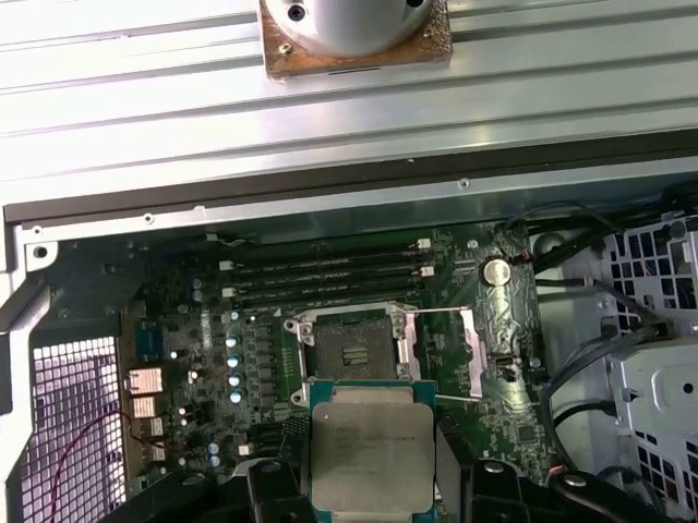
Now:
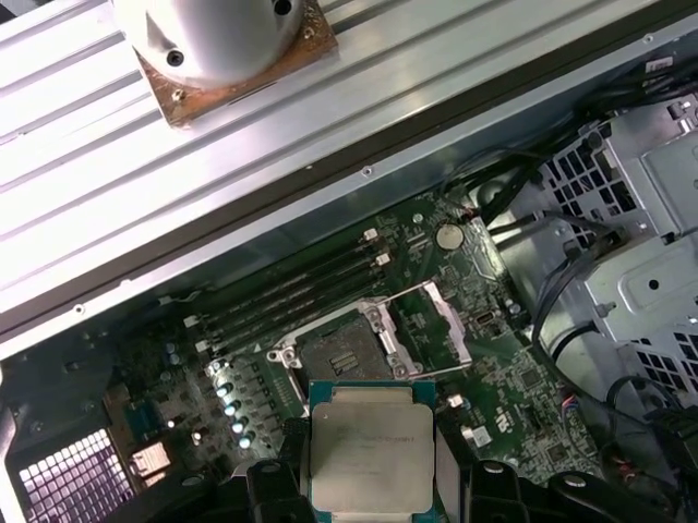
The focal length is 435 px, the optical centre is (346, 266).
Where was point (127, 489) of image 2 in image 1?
[115, 400]
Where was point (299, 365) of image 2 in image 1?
[312, 343]
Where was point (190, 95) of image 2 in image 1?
[296, 52]
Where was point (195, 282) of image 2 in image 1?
[245, 231]
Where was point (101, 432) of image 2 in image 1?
[110, 339]
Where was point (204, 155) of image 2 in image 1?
[289, 114]
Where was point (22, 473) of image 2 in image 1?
[36, 351]
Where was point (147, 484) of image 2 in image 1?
[135, 404]
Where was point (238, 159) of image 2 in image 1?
[319, 129]
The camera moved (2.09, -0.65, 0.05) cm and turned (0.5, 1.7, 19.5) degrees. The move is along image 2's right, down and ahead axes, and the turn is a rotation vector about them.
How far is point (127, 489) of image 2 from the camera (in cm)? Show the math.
Same point in image 1: (115, 400)
Lens distortion: small
Corrected for the turn = (115, 400) rotated by (-0.5, -1.7, -19.5) degrees = (158, 479)
Disparity in x = 158 - 127 = 31 px
Pixels from centre = 158 - 346 = -188 px
Depth = (focal length * move right - pixels from centre * move ahead) / disparity = (435 * 2.09 - (-188) * 0.05) / 31 = (909.15 - (-9.4)) / 31 = 918.55 / 31 = 29.6 cm
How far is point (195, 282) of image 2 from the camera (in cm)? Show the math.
Same point in image 1: (245, 231)
Lens distortion: small
Corrected for the turn = (245, 231) rotated by (-0.5, -1.7, -19.5) degrees = (226, 273)
Disparity in x = 226 - 195 = 31 px
Pixels from centre = 226 - 346 = -120 px
Depth = (focal length * move right - pixels from centre * move ahead) / disparity = (435 * 2.09 - (-120) * 0.05) / 31 = (909.15 - (-6)) / 31 = 915.15 / 31 = 29.5 cm
